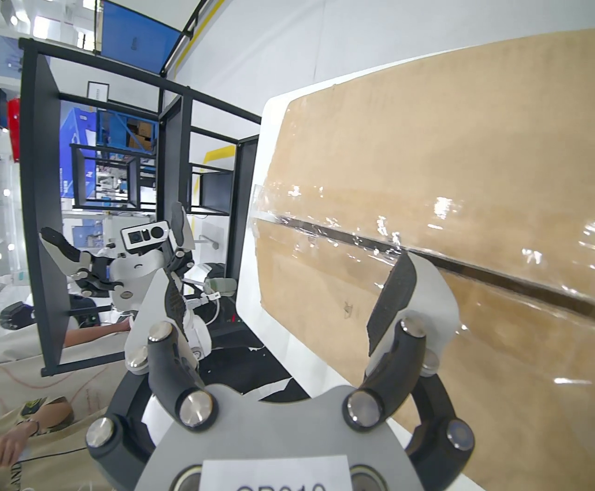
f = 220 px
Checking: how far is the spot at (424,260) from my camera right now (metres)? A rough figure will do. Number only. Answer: 0.09
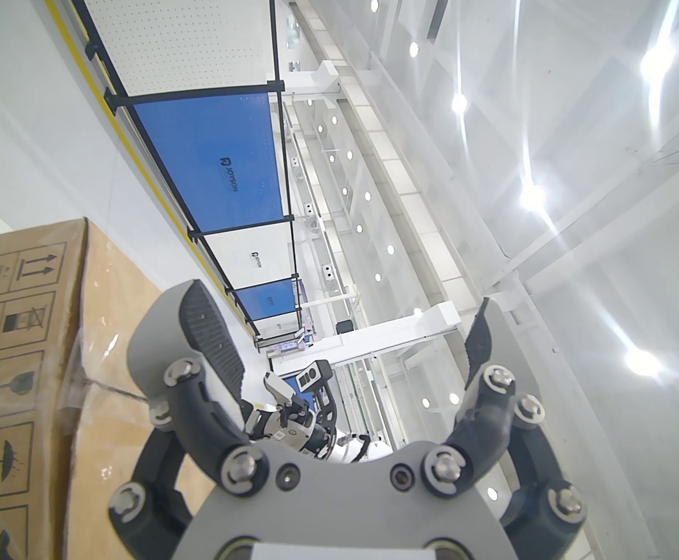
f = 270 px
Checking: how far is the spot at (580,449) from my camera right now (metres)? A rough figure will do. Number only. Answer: 6.58
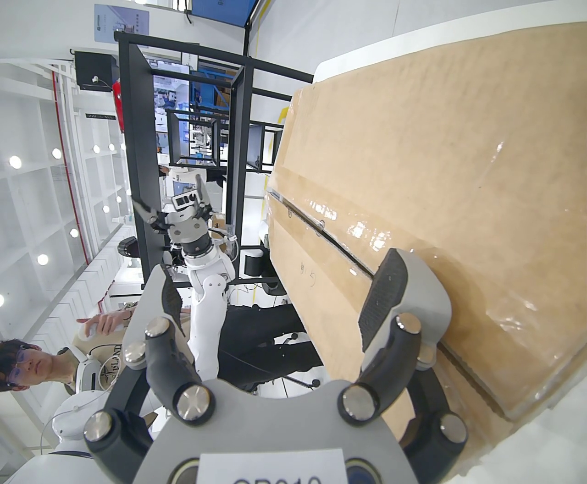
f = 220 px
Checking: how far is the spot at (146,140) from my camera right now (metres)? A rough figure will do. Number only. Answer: 0.76
